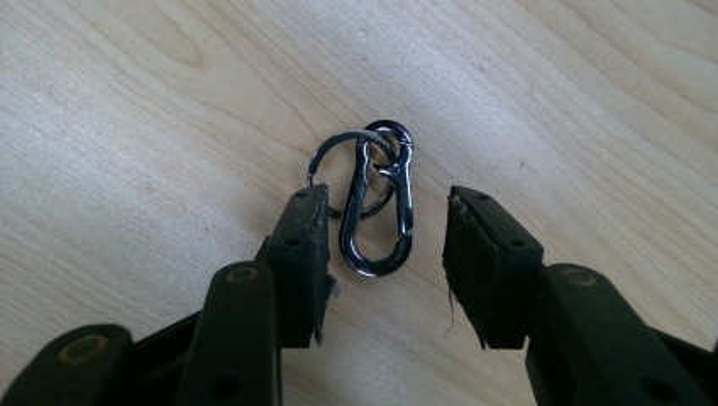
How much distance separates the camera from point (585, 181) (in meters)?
0.137

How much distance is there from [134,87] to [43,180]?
0.038 metres

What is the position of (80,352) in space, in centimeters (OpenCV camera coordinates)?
(-4.1, 2.2, 5.3)

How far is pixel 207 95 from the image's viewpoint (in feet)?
0.365

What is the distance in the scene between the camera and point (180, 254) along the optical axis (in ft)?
0.380

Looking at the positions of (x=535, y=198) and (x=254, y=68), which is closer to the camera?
(x=254, y=68)

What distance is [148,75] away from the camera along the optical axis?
0.108 m

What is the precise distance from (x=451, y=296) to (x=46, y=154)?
13.6 cm

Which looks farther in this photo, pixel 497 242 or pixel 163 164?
pixel 163 164

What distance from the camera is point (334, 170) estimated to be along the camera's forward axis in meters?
0.121

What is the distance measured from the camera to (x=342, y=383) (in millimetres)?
131

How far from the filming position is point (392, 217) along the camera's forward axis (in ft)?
0.416

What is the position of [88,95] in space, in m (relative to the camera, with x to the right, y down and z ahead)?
(-0.078, -0.031, 0.106)

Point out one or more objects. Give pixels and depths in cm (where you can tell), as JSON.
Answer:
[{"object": "clip", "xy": [378, 210], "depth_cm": 12.5}, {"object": "key ring", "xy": [353, 148]}]

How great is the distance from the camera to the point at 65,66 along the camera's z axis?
104mm

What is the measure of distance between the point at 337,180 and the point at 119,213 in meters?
0.068

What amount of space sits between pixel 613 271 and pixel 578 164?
0.047m
